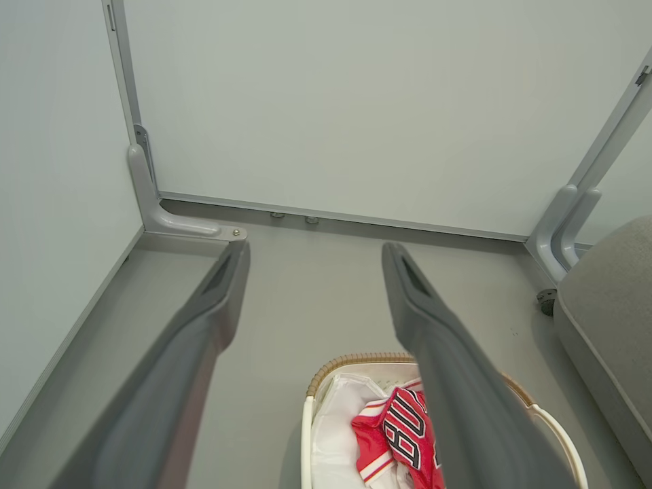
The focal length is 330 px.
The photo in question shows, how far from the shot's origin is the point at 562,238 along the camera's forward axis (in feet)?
2.801

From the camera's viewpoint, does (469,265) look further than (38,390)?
Yes

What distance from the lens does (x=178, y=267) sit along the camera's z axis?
0.700m

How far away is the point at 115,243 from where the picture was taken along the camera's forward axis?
0.559m

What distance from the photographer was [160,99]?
0.622m

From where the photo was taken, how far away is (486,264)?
87.8 cm

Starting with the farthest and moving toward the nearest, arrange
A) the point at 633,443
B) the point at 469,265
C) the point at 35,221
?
the point at 469,265, the point at 633,443, the point at 35,221

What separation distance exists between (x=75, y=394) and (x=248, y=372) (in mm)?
266

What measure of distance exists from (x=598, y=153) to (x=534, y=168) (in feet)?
0.456

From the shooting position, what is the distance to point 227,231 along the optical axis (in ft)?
2.301

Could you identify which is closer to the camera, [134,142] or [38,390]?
[38,390]

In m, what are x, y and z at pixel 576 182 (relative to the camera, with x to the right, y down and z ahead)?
(0.577, -0.144, 0.774)

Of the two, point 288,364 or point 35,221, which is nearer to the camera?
point 35,221

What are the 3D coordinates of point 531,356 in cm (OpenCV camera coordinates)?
(40.8, 22.3, 67.7)

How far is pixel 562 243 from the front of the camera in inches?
33.66

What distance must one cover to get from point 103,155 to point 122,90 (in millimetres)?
119

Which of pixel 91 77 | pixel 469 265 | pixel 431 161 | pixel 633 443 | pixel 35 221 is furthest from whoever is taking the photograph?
pixel 469 265

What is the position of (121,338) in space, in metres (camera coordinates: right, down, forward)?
(-0.358, 0.166, 0.558)

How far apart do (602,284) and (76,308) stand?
836mm

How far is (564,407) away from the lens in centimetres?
60.4

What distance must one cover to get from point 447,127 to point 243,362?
60.1 centimetres

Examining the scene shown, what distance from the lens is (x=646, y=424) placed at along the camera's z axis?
0.467 meters

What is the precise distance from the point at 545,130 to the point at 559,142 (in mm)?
49
